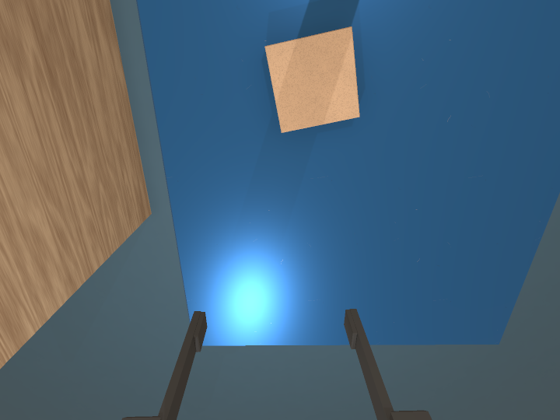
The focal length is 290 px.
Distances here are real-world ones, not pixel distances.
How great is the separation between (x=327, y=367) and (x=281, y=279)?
45.37 inches

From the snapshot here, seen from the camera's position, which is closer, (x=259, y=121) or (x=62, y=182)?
(x=259, y=121)

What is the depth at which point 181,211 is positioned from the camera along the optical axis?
0.417 metres

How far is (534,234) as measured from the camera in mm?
432

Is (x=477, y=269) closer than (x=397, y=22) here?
No

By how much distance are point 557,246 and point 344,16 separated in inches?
52.58

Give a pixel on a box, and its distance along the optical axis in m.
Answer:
[314,79], 0.327 m

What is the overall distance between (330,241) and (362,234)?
0.049 m

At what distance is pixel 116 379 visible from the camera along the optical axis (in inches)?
56.24

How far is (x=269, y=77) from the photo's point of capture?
0.347 m

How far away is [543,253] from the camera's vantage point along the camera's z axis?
1.145 m

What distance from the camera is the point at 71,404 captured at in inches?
59.14

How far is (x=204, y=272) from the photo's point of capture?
45.8cm

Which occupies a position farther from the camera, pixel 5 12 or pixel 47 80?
pixel 47 80

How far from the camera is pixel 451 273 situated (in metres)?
0.459

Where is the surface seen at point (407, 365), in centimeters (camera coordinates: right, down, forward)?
(60.7, 74.0, 139.3)

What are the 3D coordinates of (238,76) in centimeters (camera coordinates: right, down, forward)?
(-4.9, -15.8, 34.7)

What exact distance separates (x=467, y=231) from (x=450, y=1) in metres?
0.294
